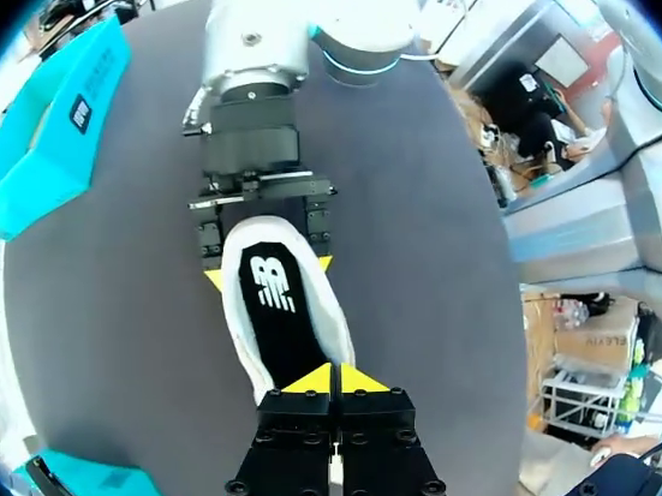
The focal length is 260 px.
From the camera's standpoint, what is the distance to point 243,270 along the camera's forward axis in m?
0.227

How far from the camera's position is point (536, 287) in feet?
2.019

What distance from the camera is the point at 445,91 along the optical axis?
16.07 inches

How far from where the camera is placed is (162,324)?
0.771 ft

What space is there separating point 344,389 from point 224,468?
0.925 feet

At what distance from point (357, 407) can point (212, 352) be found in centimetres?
22.7

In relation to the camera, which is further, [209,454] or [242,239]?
[209,454]

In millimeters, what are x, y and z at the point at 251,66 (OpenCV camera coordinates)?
(-59, -137, 148)

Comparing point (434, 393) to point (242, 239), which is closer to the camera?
point (242, 239)

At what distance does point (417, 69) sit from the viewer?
0.408 m

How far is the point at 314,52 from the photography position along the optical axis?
14.39 inches

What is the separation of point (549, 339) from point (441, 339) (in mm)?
1867

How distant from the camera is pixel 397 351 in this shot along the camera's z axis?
0.923ft

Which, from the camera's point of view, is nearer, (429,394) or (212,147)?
(212,147)

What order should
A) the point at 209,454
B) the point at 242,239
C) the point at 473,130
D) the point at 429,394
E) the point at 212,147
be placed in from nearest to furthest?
the point at 212,147
the point at 242,239
the point at 209,454
the point at 429,394
the point at 473,130

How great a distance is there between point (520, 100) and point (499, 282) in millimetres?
1798

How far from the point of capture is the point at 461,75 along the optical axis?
137.5 cm

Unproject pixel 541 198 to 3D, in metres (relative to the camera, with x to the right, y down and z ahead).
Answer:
(0.608, -0.159, 0.543)

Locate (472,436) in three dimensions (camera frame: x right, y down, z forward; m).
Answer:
(0.226, 0.296, 0.273)

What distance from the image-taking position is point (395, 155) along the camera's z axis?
1.118ft

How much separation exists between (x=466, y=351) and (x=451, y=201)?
0.722 feet

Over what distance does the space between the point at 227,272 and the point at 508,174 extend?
6.338 ft

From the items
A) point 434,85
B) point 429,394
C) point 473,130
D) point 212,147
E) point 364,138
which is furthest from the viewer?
point 473,130
